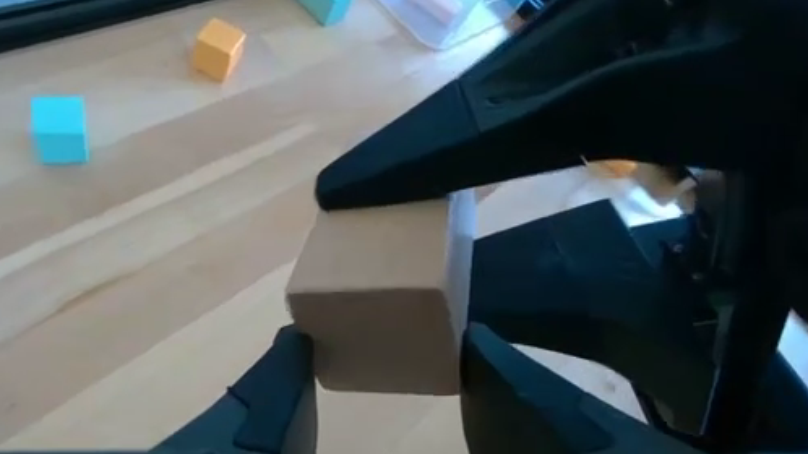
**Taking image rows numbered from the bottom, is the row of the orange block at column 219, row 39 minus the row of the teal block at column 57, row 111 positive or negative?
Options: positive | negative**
positive

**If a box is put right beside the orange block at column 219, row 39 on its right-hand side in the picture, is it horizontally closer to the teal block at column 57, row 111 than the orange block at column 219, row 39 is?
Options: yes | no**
no

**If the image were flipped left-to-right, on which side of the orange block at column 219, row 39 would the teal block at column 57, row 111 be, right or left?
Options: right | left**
right

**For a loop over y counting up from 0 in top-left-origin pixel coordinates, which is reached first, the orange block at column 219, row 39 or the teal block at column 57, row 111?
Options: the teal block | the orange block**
the orange block

